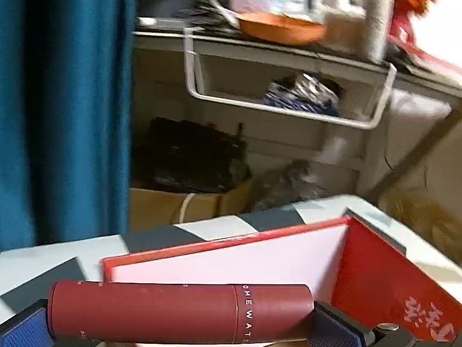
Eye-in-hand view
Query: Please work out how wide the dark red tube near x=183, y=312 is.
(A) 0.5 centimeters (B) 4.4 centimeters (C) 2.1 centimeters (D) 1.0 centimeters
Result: C
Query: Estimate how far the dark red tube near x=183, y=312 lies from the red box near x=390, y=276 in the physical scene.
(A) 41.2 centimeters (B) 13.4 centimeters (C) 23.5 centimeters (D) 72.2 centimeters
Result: C
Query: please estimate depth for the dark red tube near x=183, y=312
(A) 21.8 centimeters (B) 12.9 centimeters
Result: B
